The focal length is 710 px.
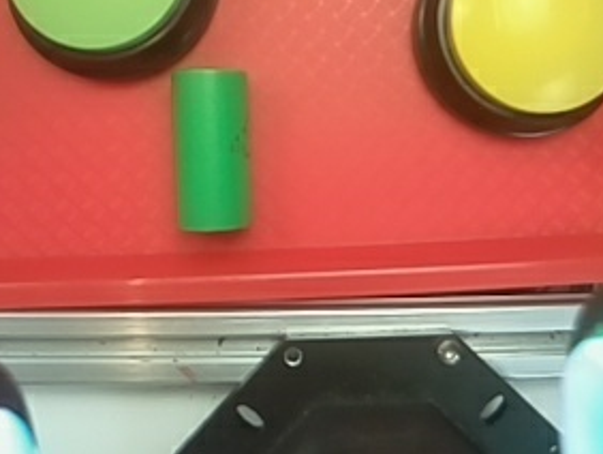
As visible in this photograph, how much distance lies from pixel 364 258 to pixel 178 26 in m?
0.118

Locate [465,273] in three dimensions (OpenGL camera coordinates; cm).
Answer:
(6.5, -1.9, -28.4)

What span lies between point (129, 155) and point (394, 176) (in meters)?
0.109

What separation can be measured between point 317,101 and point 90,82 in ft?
0.306

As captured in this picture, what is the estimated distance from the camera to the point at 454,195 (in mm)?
290

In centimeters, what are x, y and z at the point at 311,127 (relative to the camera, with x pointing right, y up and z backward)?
(0.4, 4.0, -28.7)

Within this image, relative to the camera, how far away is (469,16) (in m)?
0.257

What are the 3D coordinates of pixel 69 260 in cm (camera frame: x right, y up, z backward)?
(-9.5, -1.4, -29.0)

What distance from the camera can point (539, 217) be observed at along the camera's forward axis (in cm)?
29.1

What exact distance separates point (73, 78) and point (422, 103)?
0.472ft

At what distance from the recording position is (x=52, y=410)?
0.970 ft

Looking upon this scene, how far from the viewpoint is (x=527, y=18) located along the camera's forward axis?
0.254 m

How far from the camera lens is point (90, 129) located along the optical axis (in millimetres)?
286

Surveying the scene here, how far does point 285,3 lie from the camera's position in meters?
0.284

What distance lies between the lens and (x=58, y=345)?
293 mm

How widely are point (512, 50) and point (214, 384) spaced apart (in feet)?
0.578

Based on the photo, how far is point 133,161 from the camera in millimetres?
287

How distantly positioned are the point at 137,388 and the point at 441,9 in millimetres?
194
